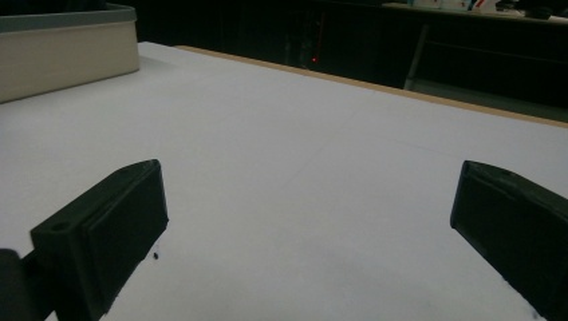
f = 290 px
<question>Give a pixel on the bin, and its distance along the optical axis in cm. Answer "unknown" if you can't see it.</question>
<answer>(66, 46), 35.9 centimetres</answer>
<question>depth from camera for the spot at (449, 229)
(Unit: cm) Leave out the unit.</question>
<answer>20.3</answer>
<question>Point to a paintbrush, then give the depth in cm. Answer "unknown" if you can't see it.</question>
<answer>unknown</answer>
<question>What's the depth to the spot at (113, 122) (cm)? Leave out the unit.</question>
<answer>30.6</answer>
